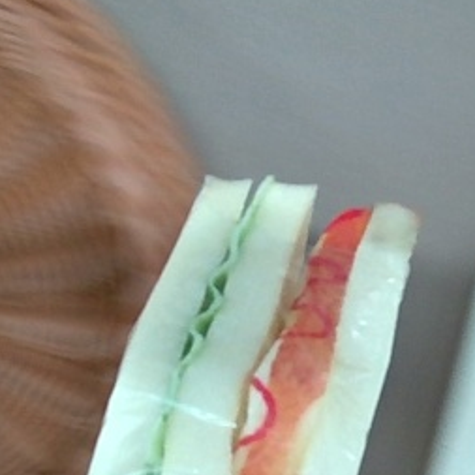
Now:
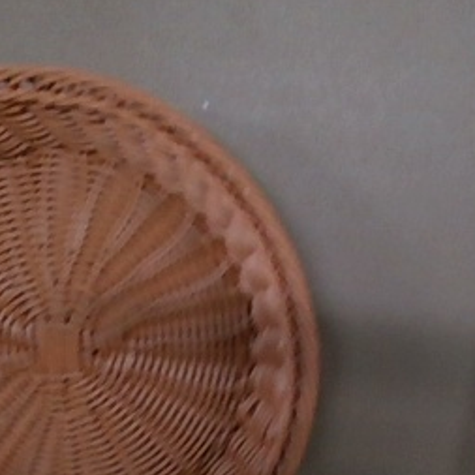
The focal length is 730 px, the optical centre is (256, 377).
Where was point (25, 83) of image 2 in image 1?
out of view
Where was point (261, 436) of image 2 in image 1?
hidden
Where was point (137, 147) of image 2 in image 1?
out of view
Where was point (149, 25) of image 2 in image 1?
out of view
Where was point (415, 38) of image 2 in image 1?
out of view
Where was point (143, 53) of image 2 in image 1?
out of view
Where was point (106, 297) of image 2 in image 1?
out of view
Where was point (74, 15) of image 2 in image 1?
out of view
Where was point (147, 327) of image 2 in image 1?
out of view
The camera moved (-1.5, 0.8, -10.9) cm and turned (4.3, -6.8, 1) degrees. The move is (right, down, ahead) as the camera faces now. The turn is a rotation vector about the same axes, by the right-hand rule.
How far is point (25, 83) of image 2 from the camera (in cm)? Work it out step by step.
Same point in image 1: out of view, so can't triangulate
Estimated depth ≈ 34.6 cm
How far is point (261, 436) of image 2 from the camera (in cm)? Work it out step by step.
Same point in image 1: hidden, so can't triangulate
Estimated depth ≈ 39.8 cm
